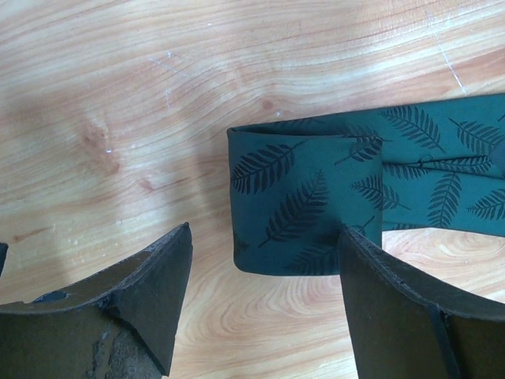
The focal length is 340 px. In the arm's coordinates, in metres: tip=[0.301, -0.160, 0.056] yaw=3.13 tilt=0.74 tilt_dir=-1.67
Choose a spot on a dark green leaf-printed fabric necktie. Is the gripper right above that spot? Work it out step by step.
Dark green leaf-printed fabric necktie: pixel (465, 163)
Going straight down, the gripper lands at: (264, 232)
Offset right in the picture ≈ 0.118 m
Offset up in the picture ≈ 0.028 m
Picture right, in the arm's axes = (cos(yaw), sin(yaw)) = (cos(3.13), sin(3.13)) = (-1.000, 0.012)
Picture up, in the arm's axes = (-sin(yaw), cos(yaw)) = (-0.012, -1.000)
Move = offset right · picture right + offset up · picture up = 0.118 · (-1.000, 0.012) + 0.028 · (-0.012, -1.000) = (-0.118, -0.027) m
Target = tip + move = (0.301, -0.160) + (-0.118, -0.027) = (0.183, -0.187) m
Length of the move = √((-0.118)² + (-0.027)²) = 0.121 m
Lined up (within 0.02 m)? 0.121 ≥ 0.02, so no
